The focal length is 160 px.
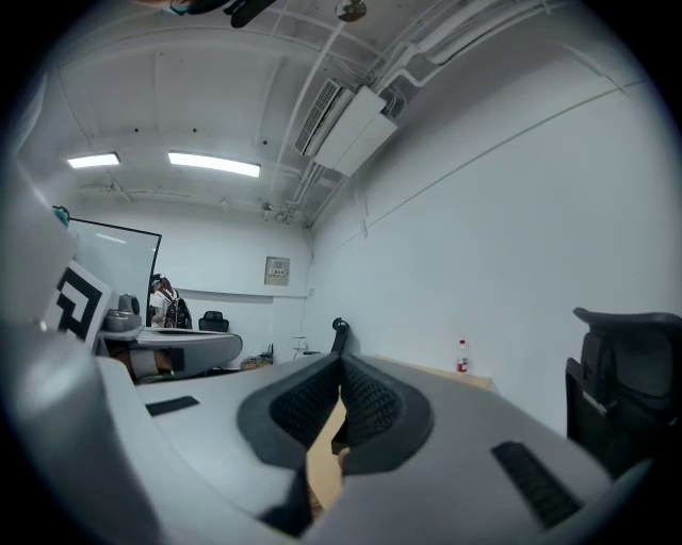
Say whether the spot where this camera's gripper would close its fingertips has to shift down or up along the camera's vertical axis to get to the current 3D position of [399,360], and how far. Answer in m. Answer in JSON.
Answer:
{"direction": "down", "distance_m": 0.716}

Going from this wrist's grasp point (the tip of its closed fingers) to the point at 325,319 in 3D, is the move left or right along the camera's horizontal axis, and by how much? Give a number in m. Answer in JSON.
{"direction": "left", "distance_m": 0.275}

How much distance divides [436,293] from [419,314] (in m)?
0.221

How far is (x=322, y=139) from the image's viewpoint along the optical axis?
1496mm

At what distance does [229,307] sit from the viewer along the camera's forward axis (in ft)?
8.357

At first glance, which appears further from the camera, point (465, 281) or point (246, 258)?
point (246, 258)

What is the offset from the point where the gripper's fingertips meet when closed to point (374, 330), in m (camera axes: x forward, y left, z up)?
(1.483, -0.336, -0.546)

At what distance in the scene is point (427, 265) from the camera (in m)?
1.159

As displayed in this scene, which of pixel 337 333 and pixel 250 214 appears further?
pixel 250 214

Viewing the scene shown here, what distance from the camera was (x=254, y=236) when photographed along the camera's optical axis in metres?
2.968

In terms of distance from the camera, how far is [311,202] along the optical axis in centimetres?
303.6

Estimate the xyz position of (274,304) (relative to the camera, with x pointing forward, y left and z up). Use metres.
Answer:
(2.955, 1.325, -0.630)

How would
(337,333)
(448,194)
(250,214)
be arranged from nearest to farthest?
(448,194) → (337,333) → (250,214)

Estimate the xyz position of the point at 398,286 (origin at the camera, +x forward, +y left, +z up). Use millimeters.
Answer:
(1399, -497, -129)

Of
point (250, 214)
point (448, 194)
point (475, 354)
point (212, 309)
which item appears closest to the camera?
point (475, 354)

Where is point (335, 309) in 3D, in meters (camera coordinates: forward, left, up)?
(2.355, 0.112, -0.546)

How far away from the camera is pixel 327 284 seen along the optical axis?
8.768ft

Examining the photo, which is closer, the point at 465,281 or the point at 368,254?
the point at 465,281

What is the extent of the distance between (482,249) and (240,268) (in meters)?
3.389

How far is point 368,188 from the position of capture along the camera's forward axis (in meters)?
1.974

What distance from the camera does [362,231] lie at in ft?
6.288

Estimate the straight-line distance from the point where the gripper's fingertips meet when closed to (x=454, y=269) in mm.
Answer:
1160

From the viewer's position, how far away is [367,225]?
1.904 m

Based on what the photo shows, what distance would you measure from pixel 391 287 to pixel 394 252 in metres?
0.334

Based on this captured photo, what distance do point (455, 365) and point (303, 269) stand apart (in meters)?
3.042

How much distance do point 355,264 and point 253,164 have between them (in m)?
1.844

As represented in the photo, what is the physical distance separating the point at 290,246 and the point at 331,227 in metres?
1.087
